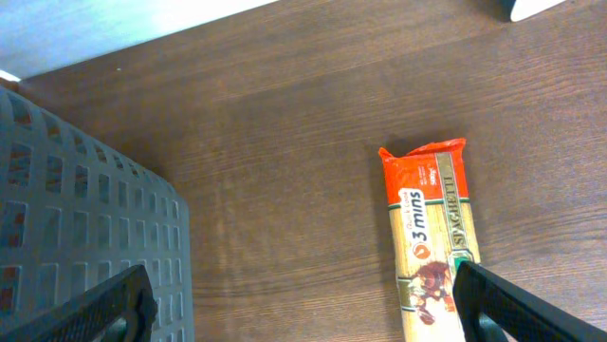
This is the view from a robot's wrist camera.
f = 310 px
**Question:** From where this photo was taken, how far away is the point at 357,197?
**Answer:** ~37.4 cm.

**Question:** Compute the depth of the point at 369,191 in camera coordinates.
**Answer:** ~37.3 cm.

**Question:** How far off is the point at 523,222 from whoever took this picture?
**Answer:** ~33.1 cm.

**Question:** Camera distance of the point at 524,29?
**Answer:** ~38.4 cm.

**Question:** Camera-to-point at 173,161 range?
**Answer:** ~43.8 cm.

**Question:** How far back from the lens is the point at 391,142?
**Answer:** ~38.2 cm.

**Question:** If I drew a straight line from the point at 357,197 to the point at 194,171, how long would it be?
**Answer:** ~22.4 cm.

